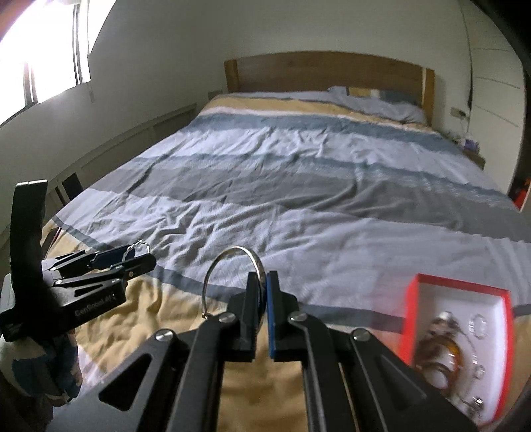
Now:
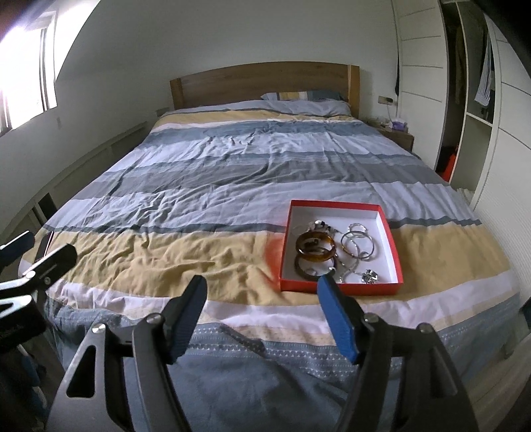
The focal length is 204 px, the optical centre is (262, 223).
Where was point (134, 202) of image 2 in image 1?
[155, 212]
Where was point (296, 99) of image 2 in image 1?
[368, 97]
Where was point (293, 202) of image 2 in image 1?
[420, 276]
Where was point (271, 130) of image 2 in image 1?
[346, 130]
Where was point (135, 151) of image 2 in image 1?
[177, 135]
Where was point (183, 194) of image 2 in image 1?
[228, 216]
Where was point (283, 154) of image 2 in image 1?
[372, 167]
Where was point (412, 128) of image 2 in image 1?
[483, 150]
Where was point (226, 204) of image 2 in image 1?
[301, 251]
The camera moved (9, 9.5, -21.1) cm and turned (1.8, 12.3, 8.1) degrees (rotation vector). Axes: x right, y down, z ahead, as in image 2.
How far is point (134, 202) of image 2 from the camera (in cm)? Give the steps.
Match in image 1: (155, 212)
Lens distortion: too large to triangulate
Depth ≈ 55.8 cm
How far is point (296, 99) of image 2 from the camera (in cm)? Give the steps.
Match in image 1: (368, 97)
Lens distortion: too large to triangulate
Depth ≈ 153.5 cm
